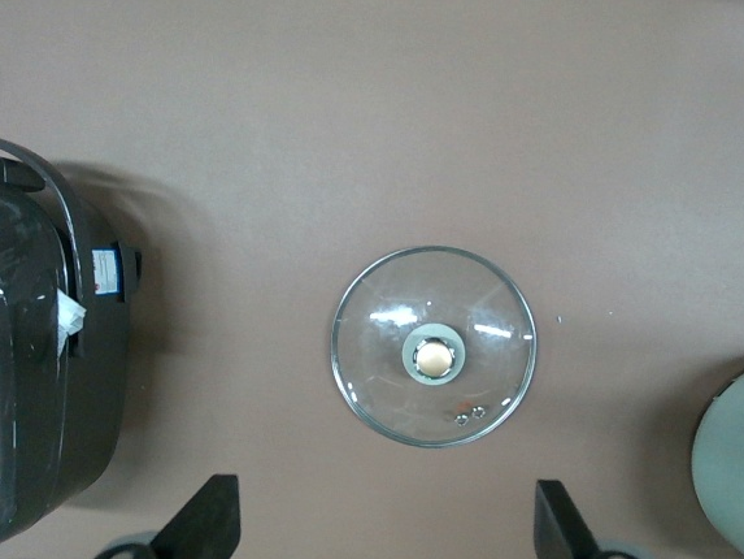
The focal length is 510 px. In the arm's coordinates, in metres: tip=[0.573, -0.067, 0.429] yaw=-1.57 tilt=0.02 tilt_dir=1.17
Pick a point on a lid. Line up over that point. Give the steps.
Lid: at (434, 336)
Where the gripper would land: (416, 345)
Error right in the picture ≈ 0.019 m
Error up in the picture ≈ 0.009 m
Picture right, in the arm's axes = (cos(yaw), sin(yaw)) = (cos(-1.57), sin(-1.57)) = (0.001, -1.000)
Picture up, in the arm's axes = (-sin(yaw), cos(yaw)) = (1.000, 0.001)
Move = error right · picture right + error up · picture up = 0.019 · (0.001, -1.000) + 0.009 · (1.000, 0.001) = (0.009, -0.019) m
New position = tip + move = (0.573, -0.067) + (0.009, -0.019) = (0.582, -0.086) m
Distance to move = √(0.009² + (-0.019)²) = 0.021 m
Lined up before moving (within 0.02 m)? 0.021 ≥ 0.02, so no
